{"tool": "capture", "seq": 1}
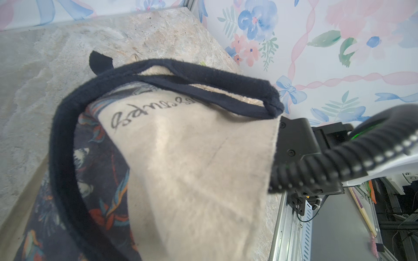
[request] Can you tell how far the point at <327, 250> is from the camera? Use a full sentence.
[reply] The point at <327, 250> is at a depth of 18 in.
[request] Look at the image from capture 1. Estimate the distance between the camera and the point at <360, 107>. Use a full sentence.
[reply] The point at <360, 107> is at a depth of 22 in.
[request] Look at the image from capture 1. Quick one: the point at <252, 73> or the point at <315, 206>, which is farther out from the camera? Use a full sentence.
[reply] Measured from the camera, the farther of the point at <315, 206> and the point at <252, 73> is the point at <252, 73>.
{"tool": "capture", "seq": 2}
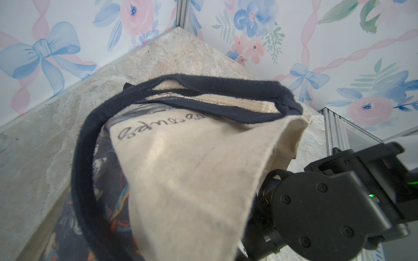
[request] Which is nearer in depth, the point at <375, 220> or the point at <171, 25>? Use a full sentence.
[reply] The point at <375, 220> and the point at <171, 25> differ in depth, and the closer of them is the point at <375, 220>.
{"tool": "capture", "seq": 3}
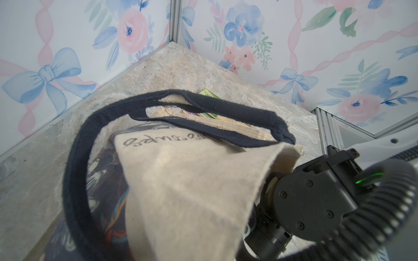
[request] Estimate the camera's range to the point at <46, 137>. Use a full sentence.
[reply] The camera sees the point at <46, 137> at a depth of 12 in.
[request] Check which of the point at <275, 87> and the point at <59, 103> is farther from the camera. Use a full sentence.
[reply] When the point at <275, 87> and the point at <59, 103> are compared by camera distance, the farther is the point at <275, 87>.
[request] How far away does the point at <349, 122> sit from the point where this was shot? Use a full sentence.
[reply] The camera depth at the point at <349, 122> is 25 in.
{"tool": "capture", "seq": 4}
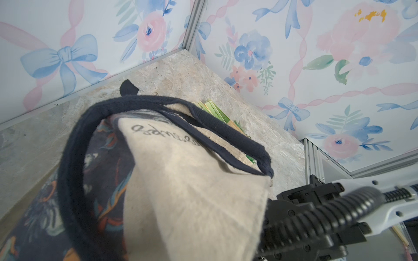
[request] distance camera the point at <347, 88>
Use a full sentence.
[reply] The camera sees the point at <347, 88> at a depth of 21 in.
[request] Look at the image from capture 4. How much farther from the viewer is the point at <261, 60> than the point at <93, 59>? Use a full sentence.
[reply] Seen from the camera, the point at <261, 60> lies further off than the point at <93, 59> by about 10 in.
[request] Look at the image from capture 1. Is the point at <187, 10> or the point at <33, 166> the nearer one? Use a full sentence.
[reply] From the camera's viewpoint, the closer of the point at <187, 10> and the point at <33, 166> is the point at <33, 166>.
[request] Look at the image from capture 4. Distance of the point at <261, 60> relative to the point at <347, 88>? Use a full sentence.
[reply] Taking depth into account, the point at <347, 88> and the point at <261, 60> are 13 in apart.
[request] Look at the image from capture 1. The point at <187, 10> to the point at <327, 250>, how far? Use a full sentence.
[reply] The point at <327, 250> lies at a distance from the point at <187, 10> of about 37 in.
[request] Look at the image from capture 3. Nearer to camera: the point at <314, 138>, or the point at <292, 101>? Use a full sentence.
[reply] Measured from the camera, the closer of the point at <314, 138> and the point at <292, 101> is the point at <314, 138>.
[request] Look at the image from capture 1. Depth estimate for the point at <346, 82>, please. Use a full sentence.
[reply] The depth of the point at <346, 82> is 21 in.
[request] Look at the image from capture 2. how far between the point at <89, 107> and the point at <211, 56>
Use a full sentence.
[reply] The real-world distance between the point at <89, 107> and the point at <211, 56> is approximately 17 in.
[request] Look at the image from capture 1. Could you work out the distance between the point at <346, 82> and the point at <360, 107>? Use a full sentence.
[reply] The estimated distance from the point at <360, 107> to the point at <346, 82> is 4 in.
